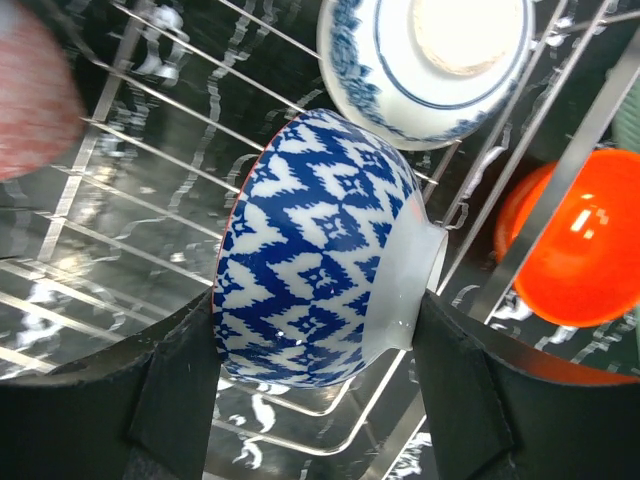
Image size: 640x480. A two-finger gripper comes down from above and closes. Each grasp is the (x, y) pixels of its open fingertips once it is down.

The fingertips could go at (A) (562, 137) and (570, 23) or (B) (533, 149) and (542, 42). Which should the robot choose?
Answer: B

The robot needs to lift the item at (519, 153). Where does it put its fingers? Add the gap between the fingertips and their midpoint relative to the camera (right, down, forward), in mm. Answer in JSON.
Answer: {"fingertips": [[516, 116], [562, 103]], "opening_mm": 31, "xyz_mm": [134, -83, 241]}

